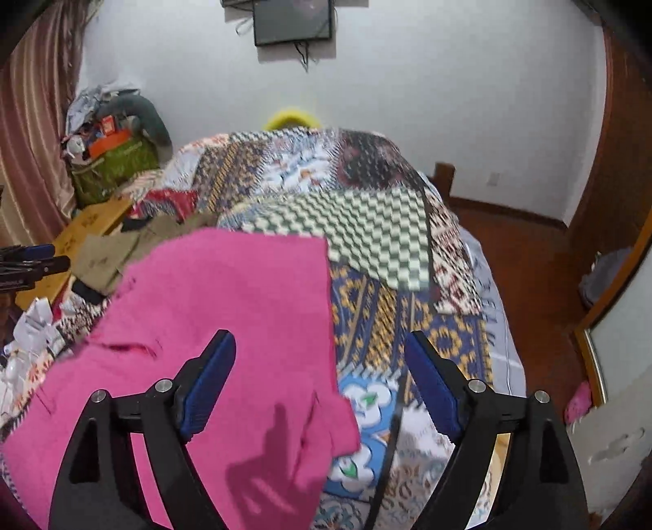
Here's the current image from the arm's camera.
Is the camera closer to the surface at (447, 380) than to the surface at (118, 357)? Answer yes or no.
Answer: yes
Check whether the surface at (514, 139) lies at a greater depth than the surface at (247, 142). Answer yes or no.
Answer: yes
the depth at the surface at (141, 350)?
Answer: 181 millimeters
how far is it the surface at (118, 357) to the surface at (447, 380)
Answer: 260 millimeters
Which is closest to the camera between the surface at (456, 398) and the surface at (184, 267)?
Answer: the surface at (456, 398)
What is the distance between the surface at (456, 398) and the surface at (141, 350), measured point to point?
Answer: 241 millimeters
